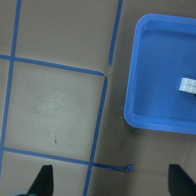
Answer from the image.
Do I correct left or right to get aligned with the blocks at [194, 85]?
right
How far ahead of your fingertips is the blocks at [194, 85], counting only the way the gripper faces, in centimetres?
30.1 cm
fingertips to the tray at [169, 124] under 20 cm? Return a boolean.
false
